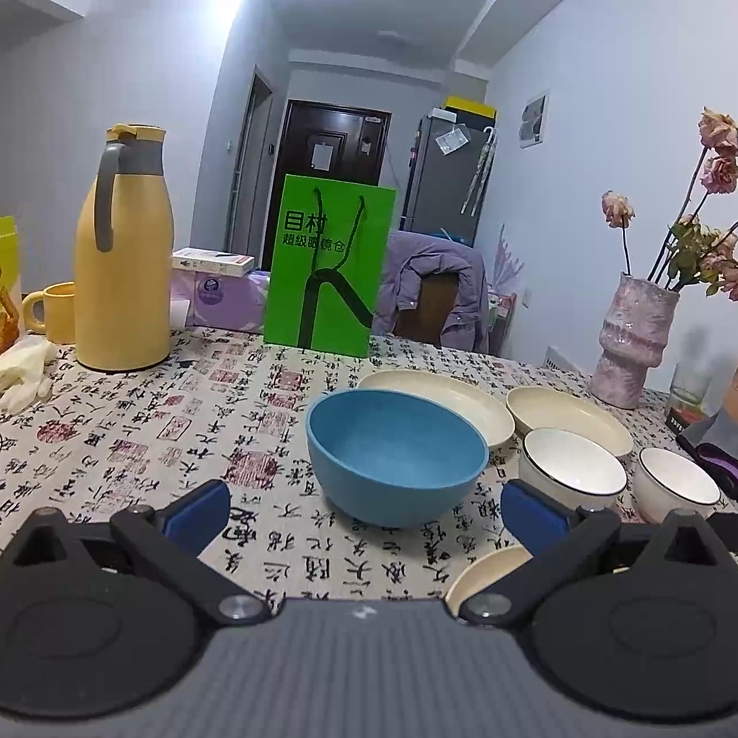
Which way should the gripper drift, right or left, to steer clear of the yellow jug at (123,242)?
right
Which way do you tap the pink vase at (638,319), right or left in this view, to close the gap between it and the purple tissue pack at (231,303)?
left
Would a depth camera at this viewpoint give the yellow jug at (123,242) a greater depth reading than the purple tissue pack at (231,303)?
no
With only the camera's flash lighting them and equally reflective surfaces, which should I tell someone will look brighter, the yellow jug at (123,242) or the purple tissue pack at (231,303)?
the yellow jug
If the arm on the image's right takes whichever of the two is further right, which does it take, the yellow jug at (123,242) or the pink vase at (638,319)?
the pink vase
